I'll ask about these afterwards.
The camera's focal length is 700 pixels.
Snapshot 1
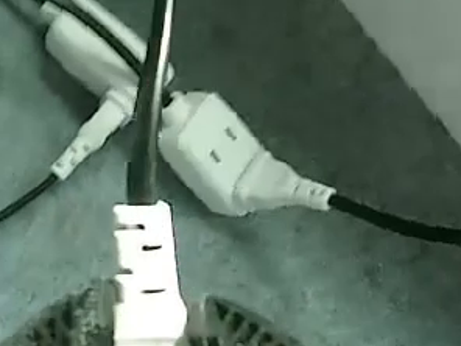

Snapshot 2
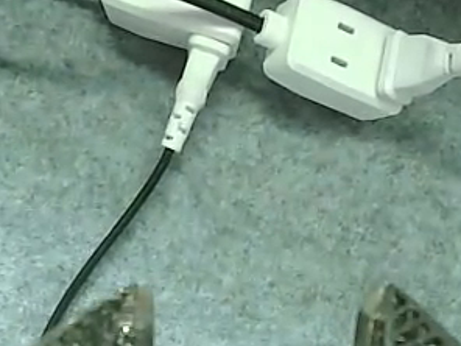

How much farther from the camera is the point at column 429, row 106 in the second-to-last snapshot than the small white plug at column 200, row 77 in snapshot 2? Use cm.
14.2 cm
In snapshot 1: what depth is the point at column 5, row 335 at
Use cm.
25.9 cm
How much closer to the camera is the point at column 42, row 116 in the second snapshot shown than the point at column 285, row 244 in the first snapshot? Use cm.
7.7 cm
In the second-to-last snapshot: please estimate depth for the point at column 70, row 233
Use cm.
27.7 cm
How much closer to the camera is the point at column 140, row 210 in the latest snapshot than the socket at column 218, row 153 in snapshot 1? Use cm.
3.9 cm
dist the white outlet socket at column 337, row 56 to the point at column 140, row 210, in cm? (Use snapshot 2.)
8.4 cm
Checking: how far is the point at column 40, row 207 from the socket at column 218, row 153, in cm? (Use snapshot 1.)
7.3 cm
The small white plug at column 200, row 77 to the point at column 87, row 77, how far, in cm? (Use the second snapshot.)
4.4 cm
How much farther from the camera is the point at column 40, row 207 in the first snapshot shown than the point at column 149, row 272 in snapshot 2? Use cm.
3.6 cm
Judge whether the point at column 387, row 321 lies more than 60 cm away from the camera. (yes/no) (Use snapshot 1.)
no
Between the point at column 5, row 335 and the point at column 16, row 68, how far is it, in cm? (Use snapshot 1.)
10.4 cm
